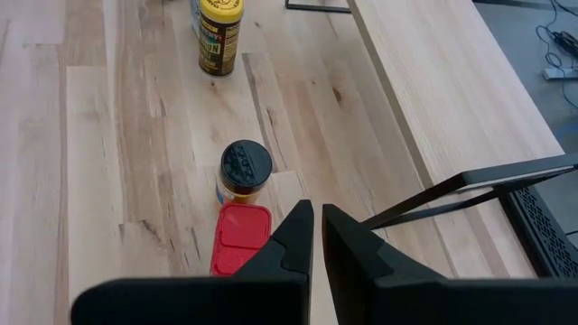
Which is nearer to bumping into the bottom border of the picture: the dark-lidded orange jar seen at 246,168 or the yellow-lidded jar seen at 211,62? The dark-lidded orange jar.
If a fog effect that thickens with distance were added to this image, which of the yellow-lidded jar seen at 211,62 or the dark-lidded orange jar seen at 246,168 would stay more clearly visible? The dark-lidded orange jar.
